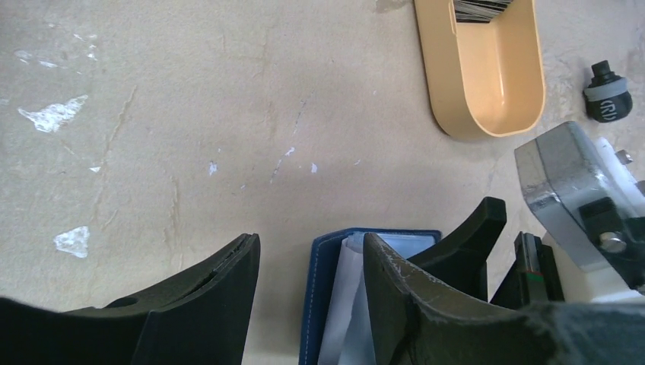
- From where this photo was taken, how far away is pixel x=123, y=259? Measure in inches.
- Roughly 7.5 inches.
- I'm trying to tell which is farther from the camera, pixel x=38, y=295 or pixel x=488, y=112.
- Pixel x=488, y=112.
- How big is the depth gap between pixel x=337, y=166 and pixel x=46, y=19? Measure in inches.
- Roughly 2.9 inches.
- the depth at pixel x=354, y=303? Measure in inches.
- Roughly 7.8 inches.
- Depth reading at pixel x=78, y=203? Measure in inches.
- Roughly 7.1 inches.
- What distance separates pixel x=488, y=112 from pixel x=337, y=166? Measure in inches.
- Roughly 6.7 inches.
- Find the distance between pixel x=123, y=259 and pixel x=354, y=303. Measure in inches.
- Roughly 5.5 inches.
